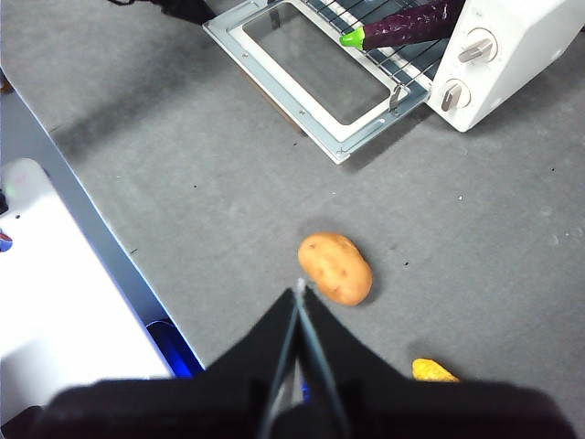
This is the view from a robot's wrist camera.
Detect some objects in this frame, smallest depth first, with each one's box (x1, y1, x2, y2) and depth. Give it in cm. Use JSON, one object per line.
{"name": "potato", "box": [298, 232, 373, 305], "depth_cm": 43.6}
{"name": "purple eggplant", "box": [340, 0, 464, 50], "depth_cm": 48.4}
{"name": "white toaster oven", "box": [204, 0, 585, 164], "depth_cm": 58.7}

